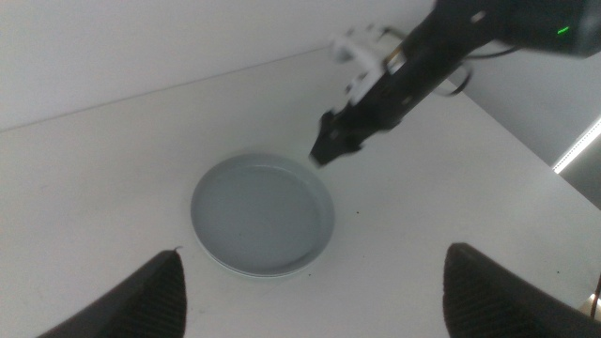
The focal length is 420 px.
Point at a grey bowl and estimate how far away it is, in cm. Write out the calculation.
Location: (261, 201)
Opposite edges: (192, 215), (333, 215)
Apparent span = 333 − 192 = 141 px
Actual span ≈ 19.0 cm
Depth = focal length × actual span ÷ apparent span = 420 × 19.0 ÷ 141 = 56.6 cm
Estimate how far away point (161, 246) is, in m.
0.528
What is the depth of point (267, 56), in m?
0.800
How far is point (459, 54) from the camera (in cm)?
38.2
